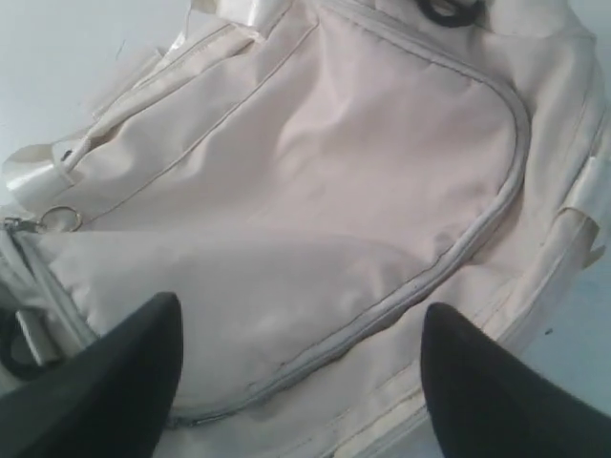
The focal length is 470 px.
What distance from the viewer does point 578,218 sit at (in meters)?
0.252

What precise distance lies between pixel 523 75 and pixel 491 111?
1.05 inches

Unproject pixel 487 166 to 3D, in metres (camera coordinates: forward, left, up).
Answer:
(0.292, -0.113, 0.027)

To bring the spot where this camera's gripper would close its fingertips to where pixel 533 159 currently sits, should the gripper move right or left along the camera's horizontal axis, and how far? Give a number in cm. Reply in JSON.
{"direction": "right", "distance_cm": 13.2}

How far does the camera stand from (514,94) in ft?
0.928

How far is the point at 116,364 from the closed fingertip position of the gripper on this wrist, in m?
0.049

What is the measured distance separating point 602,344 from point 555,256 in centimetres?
18.4

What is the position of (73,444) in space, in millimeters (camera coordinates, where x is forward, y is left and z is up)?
(67, 32, -33)

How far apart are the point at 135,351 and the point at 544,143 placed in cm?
25.5

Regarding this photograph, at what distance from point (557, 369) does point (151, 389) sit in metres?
0.376

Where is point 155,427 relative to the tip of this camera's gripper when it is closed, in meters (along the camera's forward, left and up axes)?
(-0.017, 0.032, -0.015)

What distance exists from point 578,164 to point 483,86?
7.0 cm

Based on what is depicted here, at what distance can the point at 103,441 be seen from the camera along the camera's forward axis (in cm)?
7.8

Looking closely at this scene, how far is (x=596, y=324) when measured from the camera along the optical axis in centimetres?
38.3

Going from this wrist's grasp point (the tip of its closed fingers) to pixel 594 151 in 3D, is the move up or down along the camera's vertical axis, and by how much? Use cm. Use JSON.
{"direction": "up", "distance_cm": 6.4}

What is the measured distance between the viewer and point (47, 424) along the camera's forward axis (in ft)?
0.208

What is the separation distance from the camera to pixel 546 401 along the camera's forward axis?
0.077 metres

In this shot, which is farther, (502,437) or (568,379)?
(568,379)

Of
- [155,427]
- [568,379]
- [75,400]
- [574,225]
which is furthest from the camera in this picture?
[568,379]

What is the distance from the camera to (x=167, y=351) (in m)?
0.108

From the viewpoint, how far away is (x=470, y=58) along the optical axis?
0.975 ft

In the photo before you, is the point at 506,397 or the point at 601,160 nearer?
the point at 506,397

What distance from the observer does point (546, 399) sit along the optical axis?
0.078m

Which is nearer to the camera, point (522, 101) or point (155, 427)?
point (155, 427)

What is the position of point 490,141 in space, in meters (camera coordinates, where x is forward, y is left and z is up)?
(0.291, -0.114, 0.042)

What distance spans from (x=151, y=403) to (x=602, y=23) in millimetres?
522

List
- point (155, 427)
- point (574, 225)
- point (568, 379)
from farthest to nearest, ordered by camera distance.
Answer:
point (568, 379), point (574, 225), point (155, 427)
